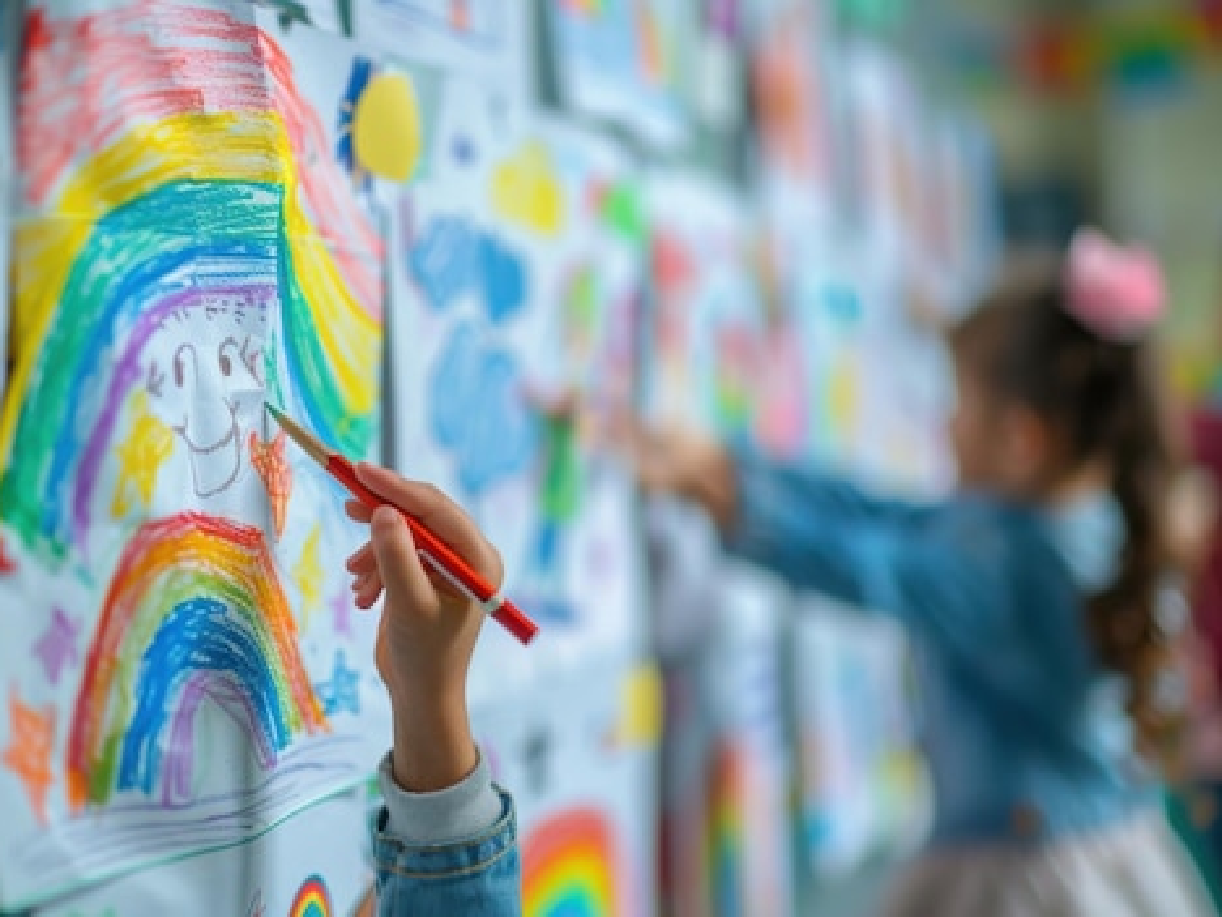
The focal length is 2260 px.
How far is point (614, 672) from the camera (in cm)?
165.7
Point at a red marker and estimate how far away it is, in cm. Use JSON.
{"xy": [421, 536], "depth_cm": 103.8}
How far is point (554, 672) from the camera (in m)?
1.541
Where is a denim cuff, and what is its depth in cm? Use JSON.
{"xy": [447, 850], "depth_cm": 104.5}
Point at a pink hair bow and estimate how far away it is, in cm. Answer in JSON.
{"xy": [1113, 288], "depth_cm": 180.3}
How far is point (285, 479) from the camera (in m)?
1.067
